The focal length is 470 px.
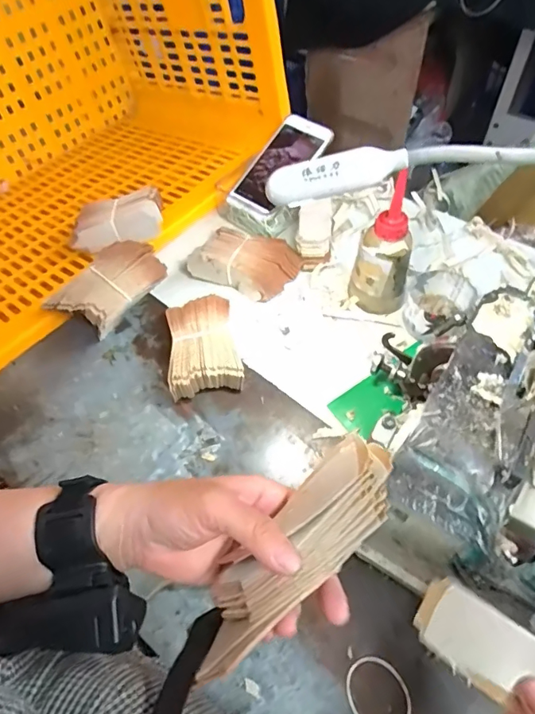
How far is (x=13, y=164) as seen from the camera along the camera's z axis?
2.569ft

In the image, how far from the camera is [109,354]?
0.544 meters

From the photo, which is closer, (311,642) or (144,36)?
(311,642)

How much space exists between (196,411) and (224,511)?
0.254 metres

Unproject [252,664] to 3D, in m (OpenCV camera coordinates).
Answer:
(-0.012, 0.246, 0.379)

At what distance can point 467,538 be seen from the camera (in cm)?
31.1

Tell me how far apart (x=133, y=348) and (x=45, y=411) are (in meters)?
0.115

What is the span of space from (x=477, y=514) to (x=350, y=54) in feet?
5.236

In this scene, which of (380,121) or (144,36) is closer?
(144,36)

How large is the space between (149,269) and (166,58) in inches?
17.16

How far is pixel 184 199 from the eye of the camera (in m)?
0.659

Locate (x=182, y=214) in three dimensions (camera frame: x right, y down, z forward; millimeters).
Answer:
(-115, -193, 644)

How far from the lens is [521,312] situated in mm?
390

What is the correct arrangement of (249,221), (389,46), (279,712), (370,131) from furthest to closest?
(370,131) > (389,46) > (249,221) > (279,712)

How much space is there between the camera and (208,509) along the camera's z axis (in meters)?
0.254

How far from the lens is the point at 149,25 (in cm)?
75.1

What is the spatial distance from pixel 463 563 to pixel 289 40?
194.3 centimetres

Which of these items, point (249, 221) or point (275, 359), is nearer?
point (275, 359)

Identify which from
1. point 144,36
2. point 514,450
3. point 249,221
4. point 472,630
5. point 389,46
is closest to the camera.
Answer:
point 472,630

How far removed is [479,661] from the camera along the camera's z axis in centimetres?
25.2

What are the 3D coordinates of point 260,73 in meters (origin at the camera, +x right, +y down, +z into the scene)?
(-0.010, -0.396, 0.665)

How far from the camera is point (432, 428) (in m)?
0.333

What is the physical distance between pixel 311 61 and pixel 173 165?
45.18 inches
